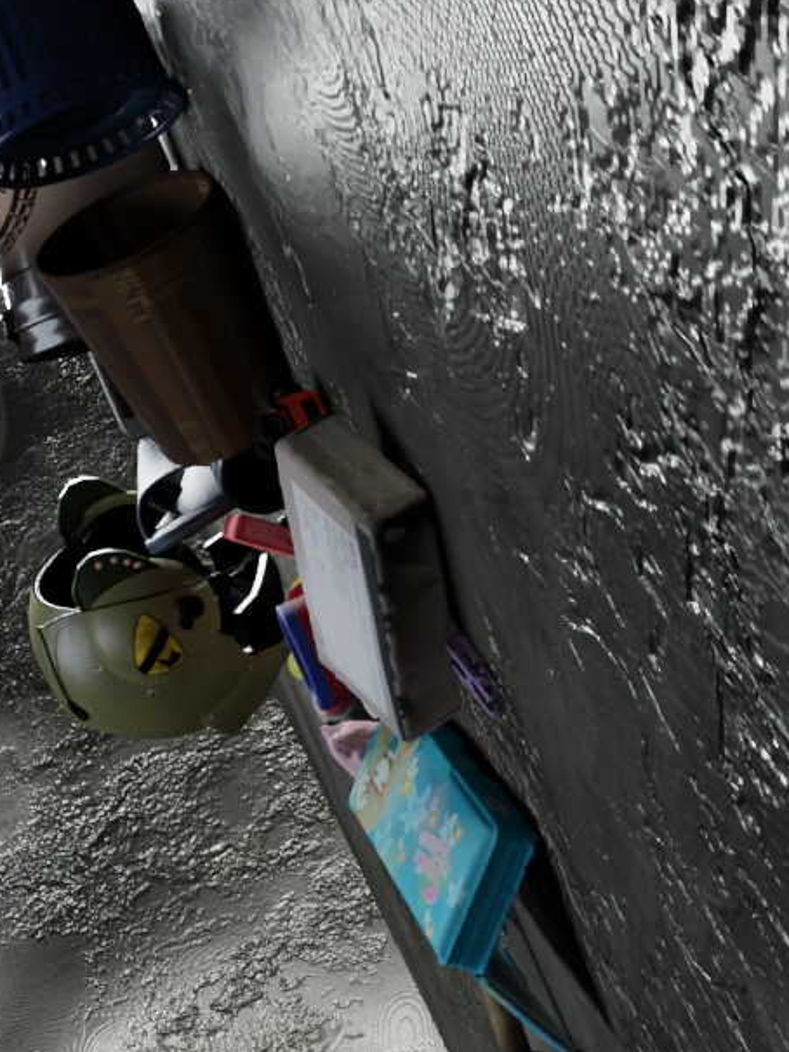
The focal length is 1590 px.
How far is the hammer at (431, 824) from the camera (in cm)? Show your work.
Opposite edges: (366, 725), (471, 903)
Real span across the line of sight: about 16.9 cm
Span in pixels = sqrt((471 - 366)^2 + (903 - 725)^2) = 207 px
Distance = focal length * real span / span in pixels = 1590 * 16.9 / 207 = 129.8 cm
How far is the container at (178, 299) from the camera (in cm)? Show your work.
Opposite edges: (96, 201), (257, 444)
Real span across the line of sight: about 20.0 cm
Span in pixels = sqrt((257 - 96)^2 + (444 - 201)^2) = 291 px
Distance = focal length * real span / span in pixels = 1590 * 20.0 / 291 = 109.3 cm
